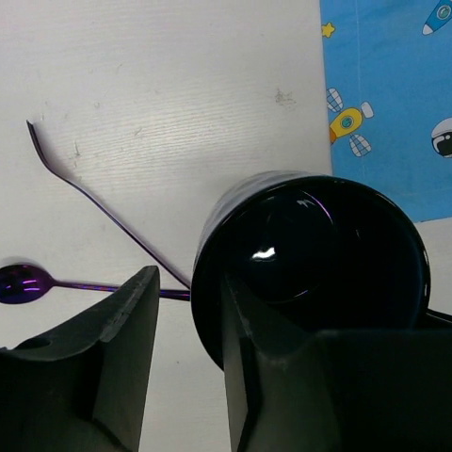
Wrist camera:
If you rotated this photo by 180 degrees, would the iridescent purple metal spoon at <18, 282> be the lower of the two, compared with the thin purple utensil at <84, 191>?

no

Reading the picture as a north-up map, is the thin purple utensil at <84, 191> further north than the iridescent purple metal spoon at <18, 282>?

yes

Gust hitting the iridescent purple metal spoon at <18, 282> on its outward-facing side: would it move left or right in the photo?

right

